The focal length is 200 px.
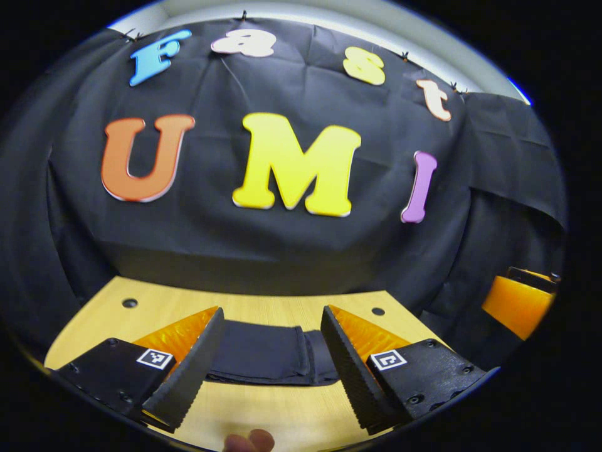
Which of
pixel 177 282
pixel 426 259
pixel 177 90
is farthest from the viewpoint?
pixel 426 259

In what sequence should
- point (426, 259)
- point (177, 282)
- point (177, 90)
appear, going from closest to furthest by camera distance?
point (177, 90) → point (177, 282) → point (426, 259)

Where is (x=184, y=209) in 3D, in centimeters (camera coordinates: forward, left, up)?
(44.9, 29.7, 5.0)

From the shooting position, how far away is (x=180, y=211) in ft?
1.469

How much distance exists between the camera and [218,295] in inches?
21.24

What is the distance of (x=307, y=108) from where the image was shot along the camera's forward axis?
0.441m

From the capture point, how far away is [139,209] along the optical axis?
0.407 meters

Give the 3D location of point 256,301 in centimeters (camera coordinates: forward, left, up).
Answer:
(55.3, 13.0, -25.8)

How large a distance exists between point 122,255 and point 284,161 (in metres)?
0.571

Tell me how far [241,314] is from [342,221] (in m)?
0.406

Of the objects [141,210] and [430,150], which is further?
[430,150]

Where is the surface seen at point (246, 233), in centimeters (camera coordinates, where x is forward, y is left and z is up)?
(51.5, 14.3, -2.2)

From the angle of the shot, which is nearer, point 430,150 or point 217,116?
point 217,116

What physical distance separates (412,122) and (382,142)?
0.602 ft

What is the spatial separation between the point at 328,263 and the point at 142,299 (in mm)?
586

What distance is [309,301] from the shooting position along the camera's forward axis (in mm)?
605

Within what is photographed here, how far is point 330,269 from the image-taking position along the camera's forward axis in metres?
0.615

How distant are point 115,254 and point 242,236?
16.86 inches

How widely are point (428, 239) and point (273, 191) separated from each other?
2.115 feet

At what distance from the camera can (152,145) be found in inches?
14.65

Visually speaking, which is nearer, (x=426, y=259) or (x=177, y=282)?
(x=177, y=282)

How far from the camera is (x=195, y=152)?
415 mm

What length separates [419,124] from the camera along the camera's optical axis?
528 millimetres
